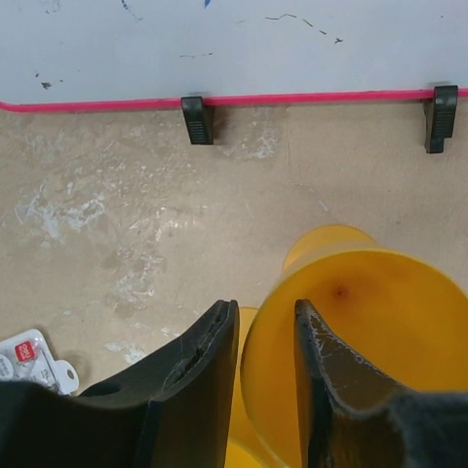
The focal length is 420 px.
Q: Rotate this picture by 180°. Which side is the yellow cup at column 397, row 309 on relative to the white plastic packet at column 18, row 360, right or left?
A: Left.
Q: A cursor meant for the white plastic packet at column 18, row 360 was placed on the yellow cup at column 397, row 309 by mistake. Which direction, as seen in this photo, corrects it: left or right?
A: Left.
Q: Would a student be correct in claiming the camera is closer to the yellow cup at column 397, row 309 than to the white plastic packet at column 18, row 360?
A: Yes.
